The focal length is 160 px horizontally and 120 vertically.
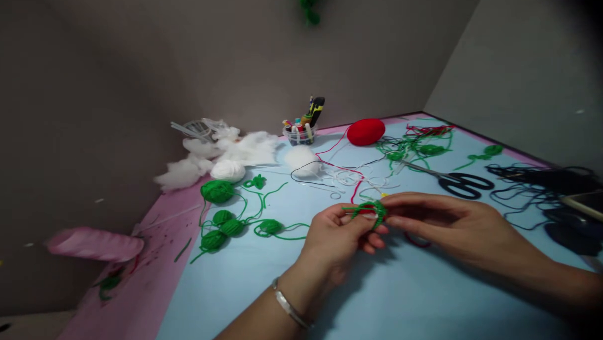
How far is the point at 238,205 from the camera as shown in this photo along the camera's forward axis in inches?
12.29

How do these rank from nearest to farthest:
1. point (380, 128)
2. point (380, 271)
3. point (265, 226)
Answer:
point (380, 271) → point (265, 226) → point (380, 128)

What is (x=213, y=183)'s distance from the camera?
11.73 inches

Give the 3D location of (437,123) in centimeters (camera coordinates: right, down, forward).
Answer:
(35.6, -16.6, 48.7)

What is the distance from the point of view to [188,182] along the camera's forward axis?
0.364 metres

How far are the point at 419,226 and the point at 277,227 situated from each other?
181mm

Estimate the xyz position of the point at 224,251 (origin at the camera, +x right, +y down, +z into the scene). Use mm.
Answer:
(-127, 179, 237)

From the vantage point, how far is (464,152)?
381 mm

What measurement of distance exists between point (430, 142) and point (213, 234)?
537 mm

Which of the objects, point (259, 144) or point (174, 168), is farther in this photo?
point (259, 144)

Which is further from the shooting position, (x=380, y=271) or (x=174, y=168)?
(x=174, y=168)

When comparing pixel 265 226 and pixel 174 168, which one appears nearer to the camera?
pixel 265 226

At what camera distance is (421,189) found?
30.6 centimetres

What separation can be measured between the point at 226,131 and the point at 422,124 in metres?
0.548

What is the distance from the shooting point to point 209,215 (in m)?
0.297

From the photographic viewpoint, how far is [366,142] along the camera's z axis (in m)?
0.427

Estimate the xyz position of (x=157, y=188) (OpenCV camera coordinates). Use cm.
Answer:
(-36.6, 6.3, 34.5)

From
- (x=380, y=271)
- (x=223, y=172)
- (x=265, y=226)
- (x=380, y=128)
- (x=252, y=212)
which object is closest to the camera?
(x=380, y=271)

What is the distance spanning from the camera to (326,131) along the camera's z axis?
52.6 cm

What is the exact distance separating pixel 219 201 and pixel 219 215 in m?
0.046

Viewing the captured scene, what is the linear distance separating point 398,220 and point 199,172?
0.417 meters

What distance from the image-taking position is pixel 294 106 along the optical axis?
1001mm

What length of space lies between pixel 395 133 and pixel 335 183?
0.916 feet
